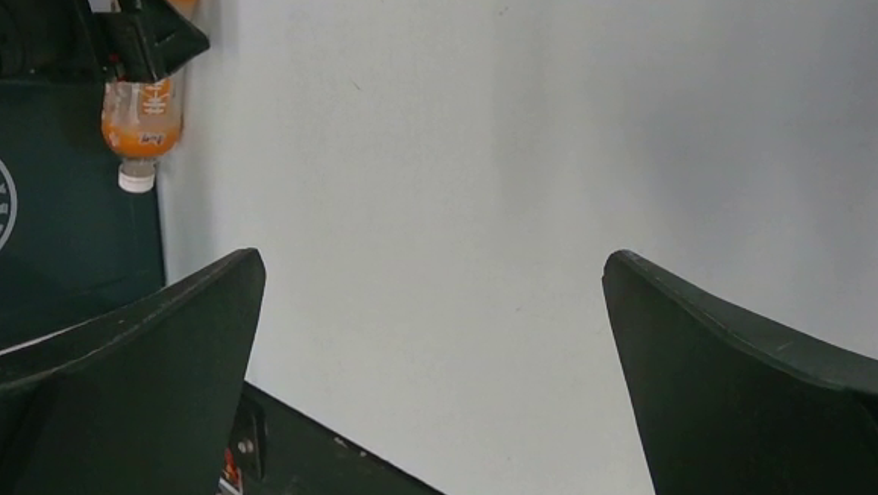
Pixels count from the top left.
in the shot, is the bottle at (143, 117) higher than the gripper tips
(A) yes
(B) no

A

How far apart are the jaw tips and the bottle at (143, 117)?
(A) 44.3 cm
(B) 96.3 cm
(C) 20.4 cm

A

